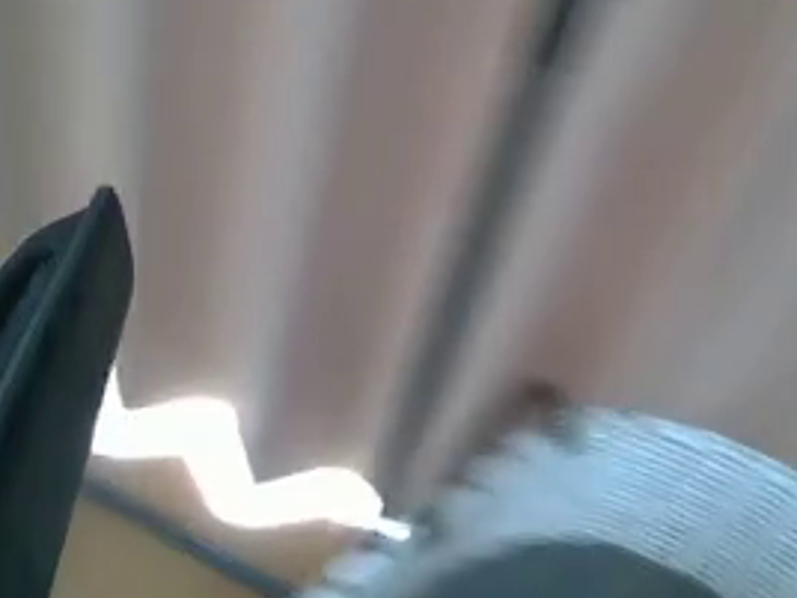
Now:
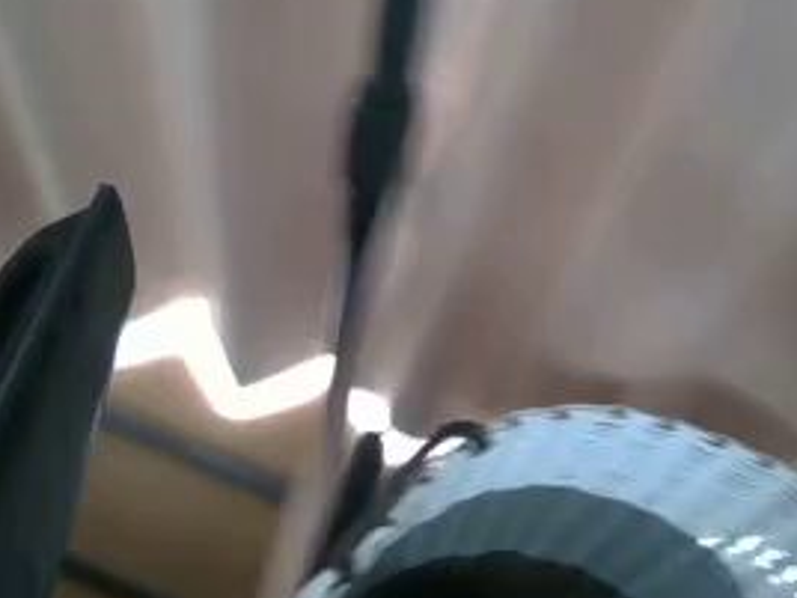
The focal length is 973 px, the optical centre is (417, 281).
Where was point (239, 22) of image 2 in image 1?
[351, 28]
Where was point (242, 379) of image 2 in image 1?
[254, 475]
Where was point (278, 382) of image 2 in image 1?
[290, 484]
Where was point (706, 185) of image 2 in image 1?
[772, 232]
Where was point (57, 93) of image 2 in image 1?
[151, 109]
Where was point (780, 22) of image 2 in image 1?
out of view
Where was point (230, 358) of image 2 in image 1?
[244, 454]
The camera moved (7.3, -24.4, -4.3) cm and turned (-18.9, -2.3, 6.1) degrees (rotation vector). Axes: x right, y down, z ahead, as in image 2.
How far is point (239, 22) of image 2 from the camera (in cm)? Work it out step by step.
Match in image 1: (351, 28)
Lens distortion: small
Corrected for the turn = (351, 28) rotated by (18.9, 2.3, -6.1) degrees = (334, -352)
Shift in y = -352 - 22 = -374 px
Pixels from centre = -352 - 281 = -633 px
Depth = (focal length * move down - pixels from centre * move ahead) / shift = (973 * (-24.4) - (-633) * (-4.3)) / (-374) = (-23741.2 - 2721.9) / (-374) = -26463.1 / (-374) = 70.8 cm
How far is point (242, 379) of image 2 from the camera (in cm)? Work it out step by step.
Match in image 1: (254, 475)
Lens distortion: small
Corrected for the turn = (254, 475) rotated by (18.9, 2.3, -6.1) degrees = (300, 165)
Shift in y = 165 - 379 = -214 px
Pixels from centre = 165 - 281 = -116 px
Depth = (focal length * move down - pixels from centre * move ahead) / shift = (973 * (-24.4) - (-116) * (-4.3)) / (-214) = (-23741.2 - 498.8) / (-214) = -24240 / (-214) = 113.3 cm
